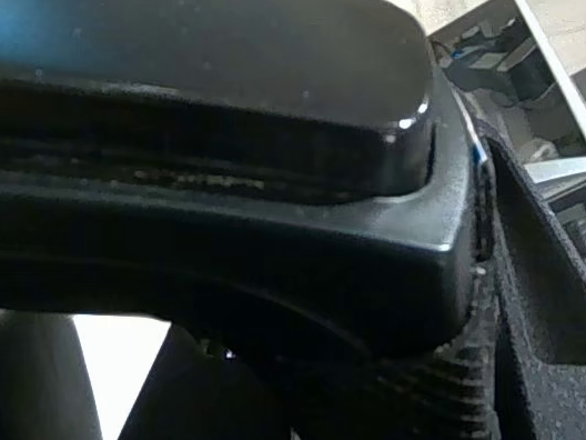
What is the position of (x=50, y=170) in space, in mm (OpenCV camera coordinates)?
(-19, -4, 57)

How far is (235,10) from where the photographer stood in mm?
68

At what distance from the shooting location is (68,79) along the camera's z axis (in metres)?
0.06

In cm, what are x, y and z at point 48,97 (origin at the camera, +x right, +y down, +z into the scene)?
(-1.8, -0.9, 5.5)

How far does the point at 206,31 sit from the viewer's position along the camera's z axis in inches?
2.54

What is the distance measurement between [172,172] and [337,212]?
0.01 m

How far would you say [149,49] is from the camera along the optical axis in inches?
2.38

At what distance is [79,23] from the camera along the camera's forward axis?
0.06 meters

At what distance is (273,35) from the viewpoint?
6.6 centimetres

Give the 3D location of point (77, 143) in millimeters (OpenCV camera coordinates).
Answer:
(-17, -6, 57)

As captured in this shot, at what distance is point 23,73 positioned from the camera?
5.5cm

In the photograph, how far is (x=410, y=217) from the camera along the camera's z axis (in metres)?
0.06

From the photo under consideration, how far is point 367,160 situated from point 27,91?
0.089 feet

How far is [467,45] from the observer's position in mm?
783
